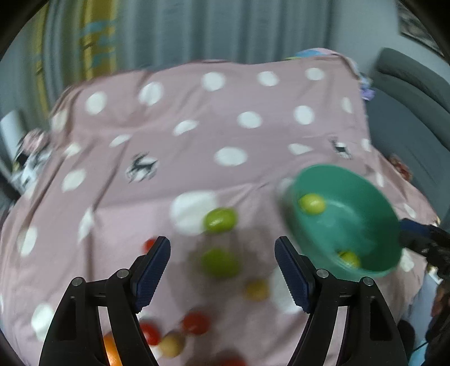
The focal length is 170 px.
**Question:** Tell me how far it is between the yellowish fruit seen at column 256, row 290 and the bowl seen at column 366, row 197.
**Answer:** About 26.1 cm.

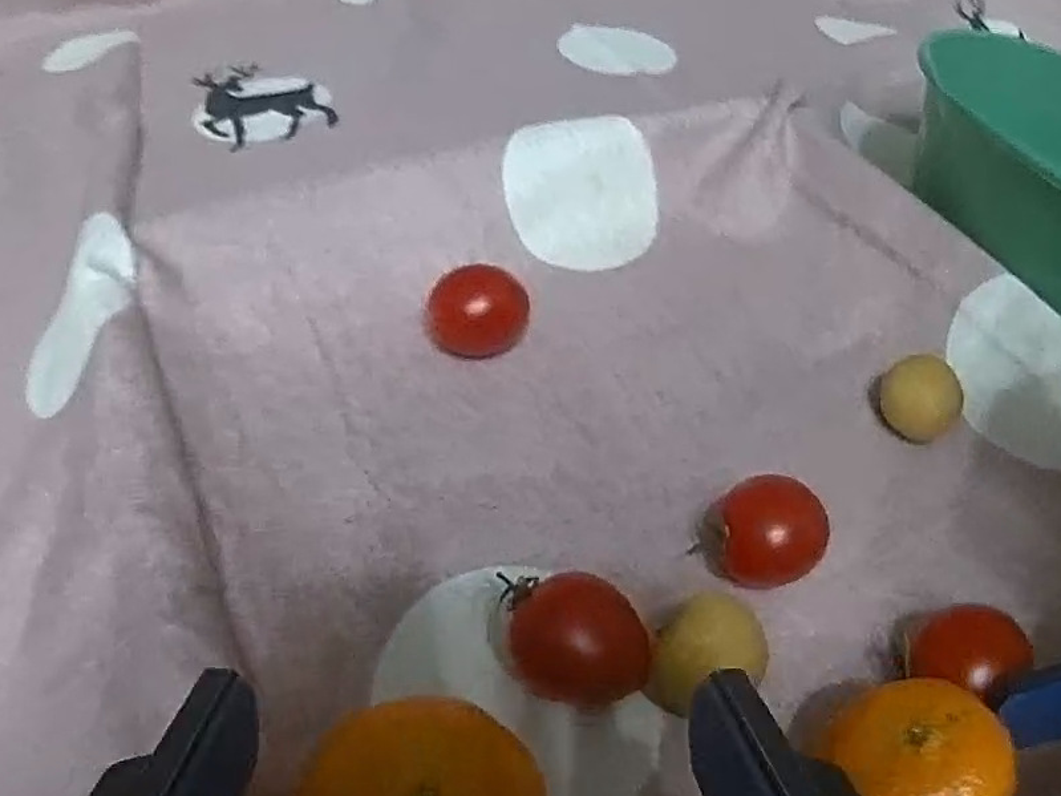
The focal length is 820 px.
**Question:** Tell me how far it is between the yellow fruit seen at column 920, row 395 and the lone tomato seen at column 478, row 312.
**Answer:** About 13.6 cm.

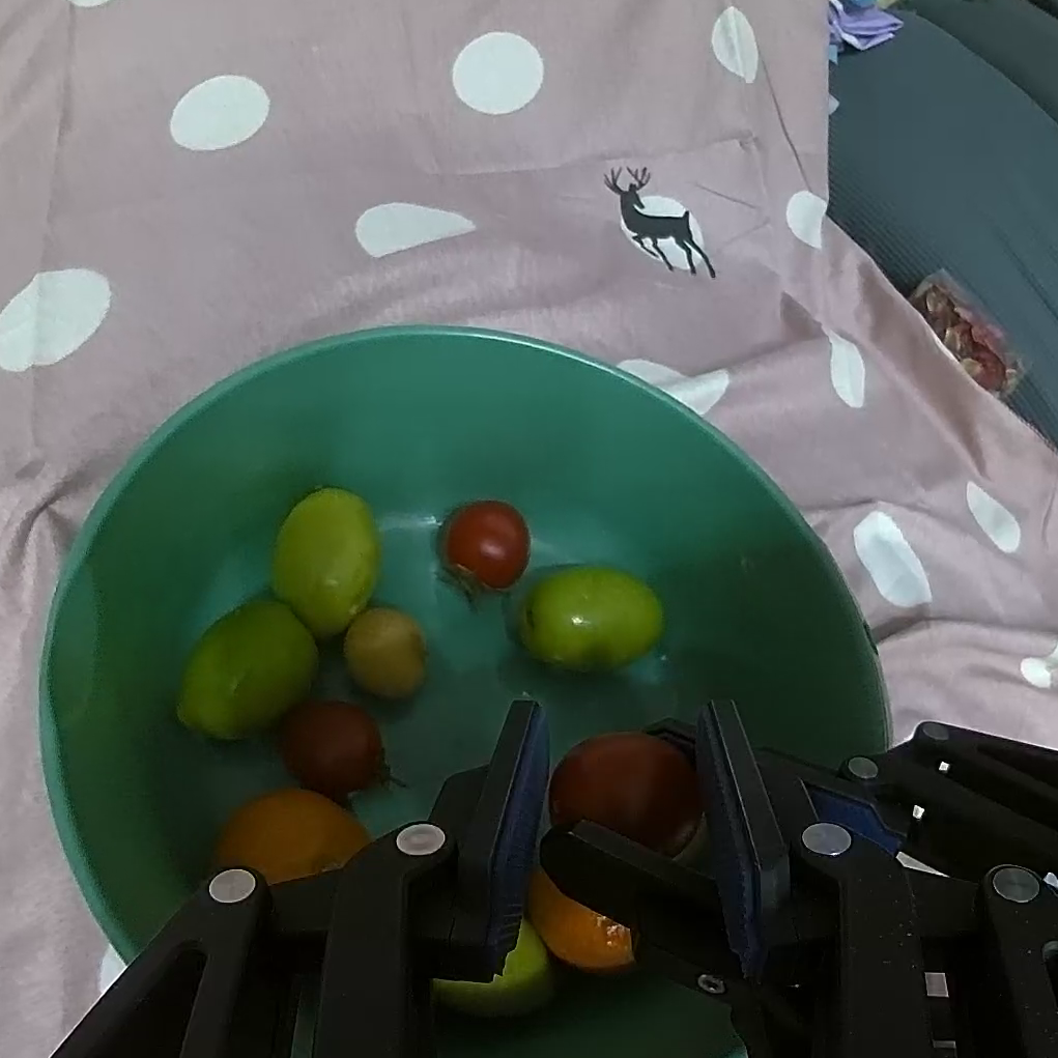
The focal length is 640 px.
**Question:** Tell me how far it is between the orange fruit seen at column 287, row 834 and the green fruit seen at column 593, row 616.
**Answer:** About 11.2 cm.

